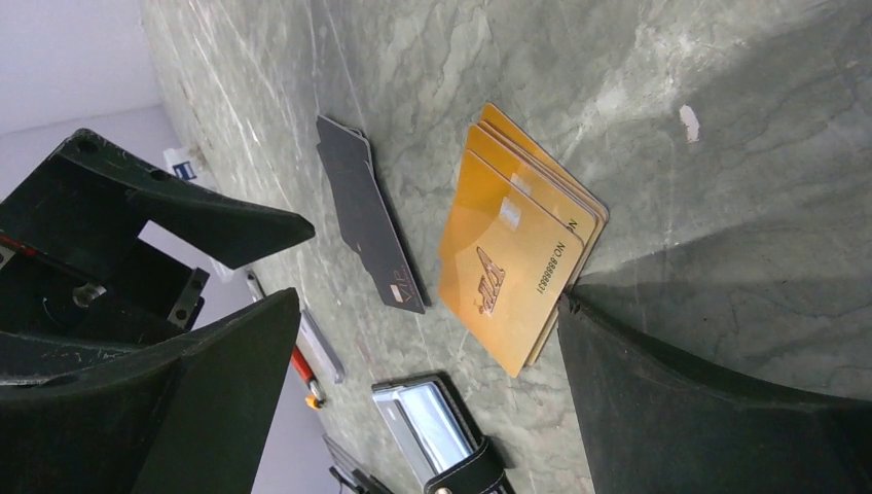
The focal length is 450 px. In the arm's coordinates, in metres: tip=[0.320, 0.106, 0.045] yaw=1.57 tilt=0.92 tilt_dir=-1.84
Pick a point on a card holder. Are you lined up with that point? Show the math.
Card holder: at (476, 475)
Where the gripper would land if lowered vertically: (498, 262)
Error right in the image ≈ 0.009 m (measured parallel to the ground, though from here the point appears left of the landing spot)
Error up in the image ≈ -0.135 m
Image right, in the arm's axes = (cos(yaw), sin(yaw)) = (cos(1.57), sin(1.57)) = (0.001, 1.000)
Image up, in the arm's axes = (-sin(yaw), cos(yaw)) = (-1.000, 0.001)
Move = error right · image right + error up · image up = 0.009 · (0.001, 1.000) + (-0.135) · (-1.000, 0.001) = (0.135, 0.009) m
Target = tip + move = (0.320, 0.106) + (0.135, 0.009) = (0.455, 0.115) m
Length of the move = √(0.135² + 0.009²) = 0.135 m
Lined up (within 0.02 m)? 0.135 ≥ 0.02, so no
